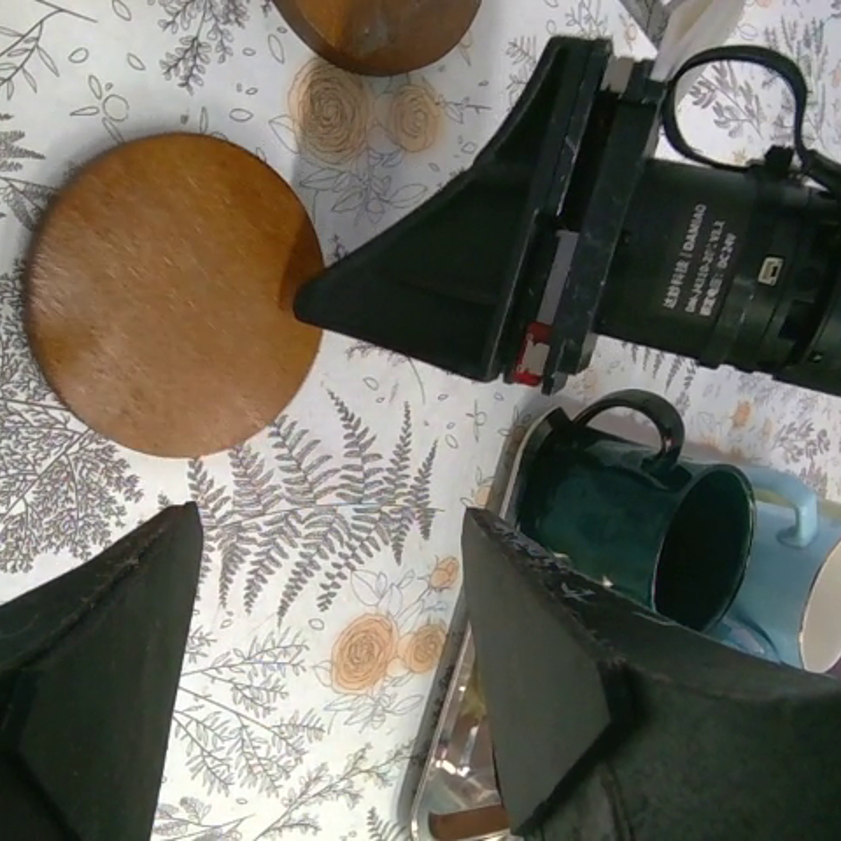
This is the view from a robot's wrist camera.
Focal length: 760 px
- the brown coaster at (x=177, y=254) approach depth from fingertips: 4.8 in.
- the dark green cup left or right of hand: Right.
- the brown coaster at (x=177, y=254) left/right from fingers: Left 2.0 in.
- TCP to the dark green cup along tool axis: 4.3 in.
